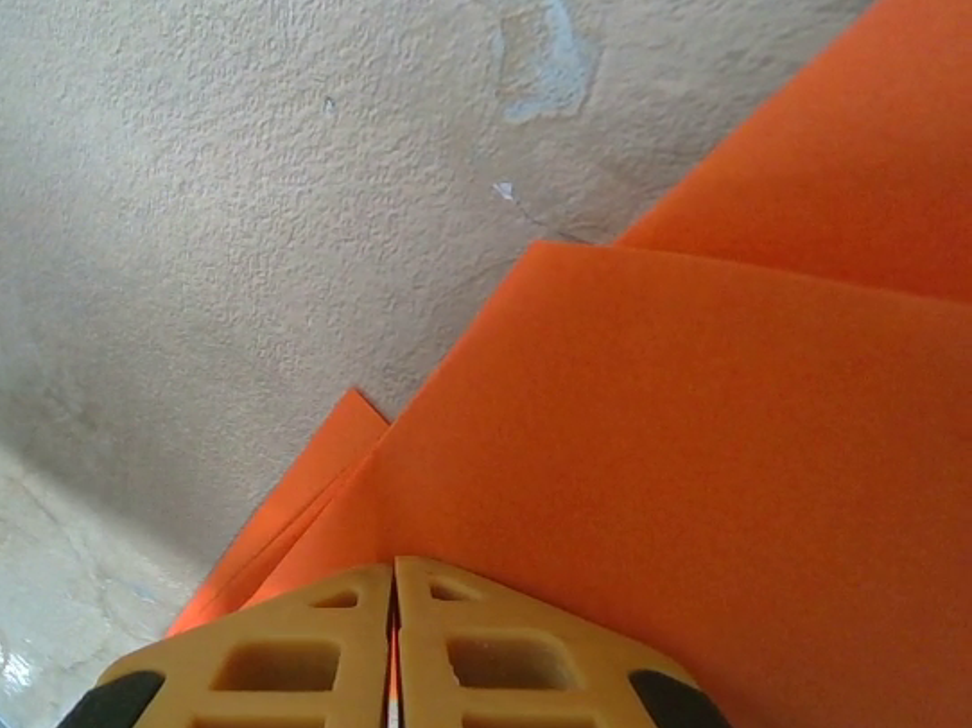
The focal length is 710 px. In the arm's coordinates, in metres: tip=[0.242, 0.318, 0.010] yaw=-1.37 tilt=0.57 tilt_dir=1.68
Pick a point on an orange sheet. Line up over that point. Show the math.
Orange sheet: pixel (694, 431)
Going straight down, the gripper lands at: (403, 586)
Error right in the image ≈ 0.033 m
Error up in the image ≈ 0.038 m
Image right, in the arm's axes = (cos(yaw), sin(yaw)) = (cos(-1.37), sin(-1.37)) = (0.199, -0.980)
Image up, in the arm's axes = (-sin(yaw), cos(yaw)) = (0.980, 0.199)
Move = error right * image right + error up * image up = 0.033 * (0.199, -0.980) + 0.038 * (0.980, 0.199) = (0.044, -0.025) m
New position = tip + move = (0.242, 0.318) + (0.044, -0.025) = (0.286, 0.293) m
Length of the move = sqrt(0.044^2 + (-0.025)^2) = 0.051 m
Already lined up (within 0.02 m)? 0.051 >= 0.02, so no
